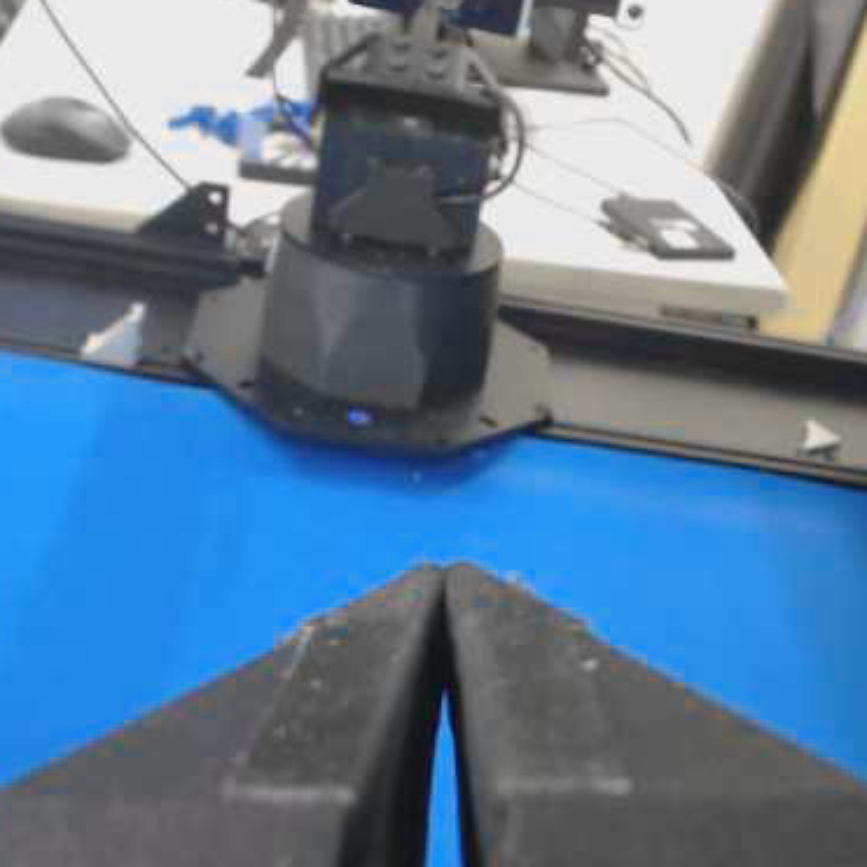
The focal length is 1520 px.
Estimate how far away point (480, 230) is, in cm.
80.9
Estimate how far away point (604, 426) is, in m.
0.821
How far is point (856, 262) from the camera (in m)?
2.503
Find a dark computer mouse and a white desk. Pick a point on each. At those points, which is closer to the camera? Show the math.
Dark computer mouse: at (66, 129), depth ~ 113.1 cm
White desk: at (183, 78), depth ~ 130.2 cm
Comparison: 113.1 < 130.2
Answer: dark computer mouse
